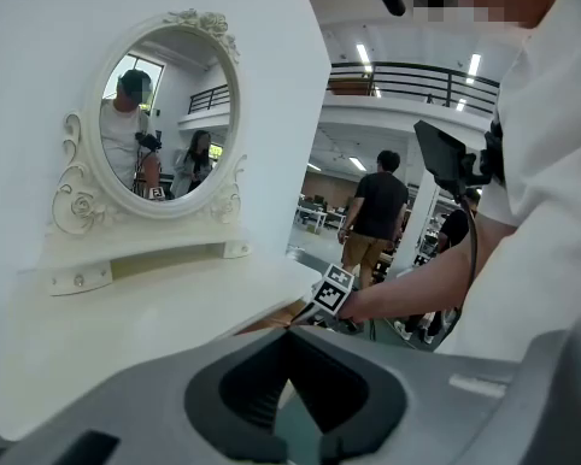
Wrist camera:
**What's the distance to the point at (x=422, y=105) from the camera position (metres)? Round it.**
2.1m

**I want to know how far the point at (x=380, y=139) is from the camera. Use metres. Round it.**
3.3m

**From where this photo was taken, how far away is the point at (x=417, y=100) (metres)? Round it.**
2.4m

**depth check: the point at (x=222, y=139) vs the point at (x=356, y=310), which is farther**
the point at (x=222, y=139)

